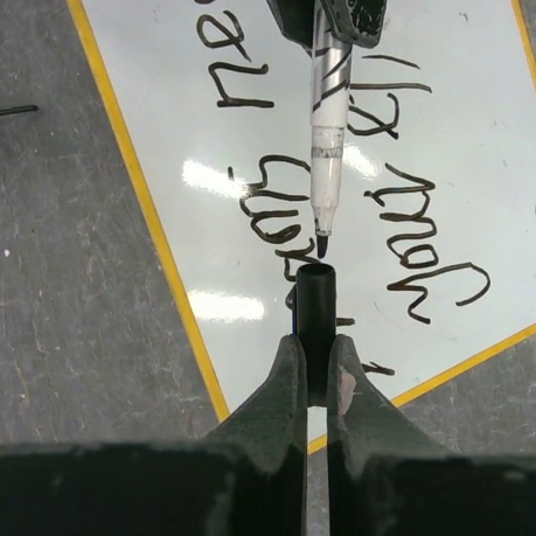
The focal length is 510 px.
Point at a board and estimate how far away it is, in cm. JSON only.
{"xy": [458, 256], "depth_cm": 31.4}
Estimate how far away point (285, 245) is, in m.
0.268
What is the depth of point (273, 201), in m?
0.265
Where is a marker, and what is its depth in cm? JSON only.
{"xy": [331, 51], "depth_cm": 12.4}
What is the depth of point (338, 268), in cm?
28.0
